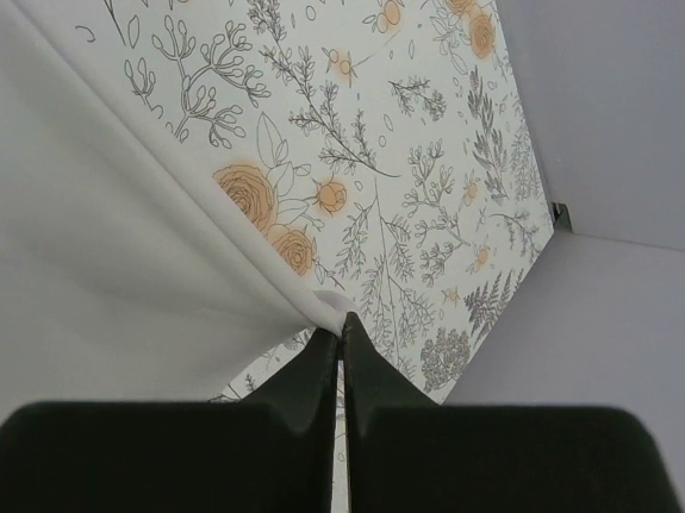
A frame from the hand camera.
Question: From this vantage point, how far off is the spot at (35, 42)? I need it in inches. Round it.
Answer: 6 in

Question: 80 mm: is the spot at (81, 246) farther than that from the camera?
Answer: yes

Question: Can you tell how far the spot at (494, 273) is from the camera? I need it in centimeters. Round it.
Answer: 39 cm

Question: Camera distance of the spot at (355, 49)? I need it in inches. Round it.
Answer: 10 in

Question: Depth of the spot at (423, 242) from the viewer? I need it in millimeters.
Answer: 318 mm

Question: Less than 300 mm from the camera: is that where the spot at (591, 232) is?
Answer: no

